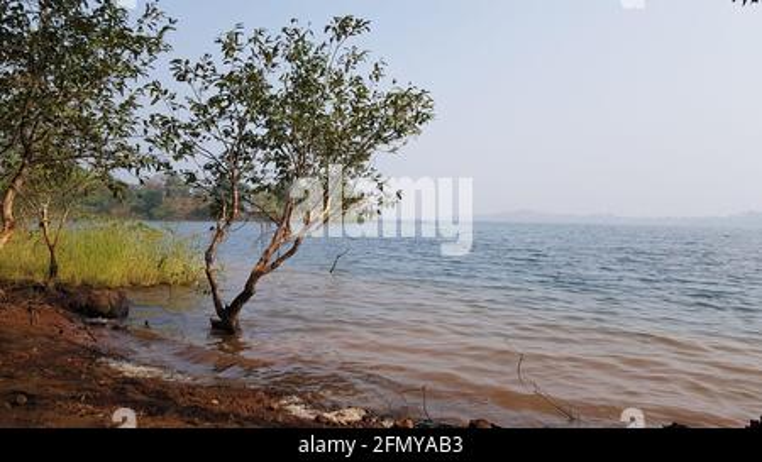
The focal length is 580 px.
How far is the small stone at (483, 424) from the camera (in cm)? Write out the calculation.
Edges: (467, 425), (495, 425)
True size ≈ 37.6 cm
Apparent size = 495 - 467 = 28 px
Depth = focal length × true size / apparent size = 580 × 37.6 / 28 = 778.9 cm
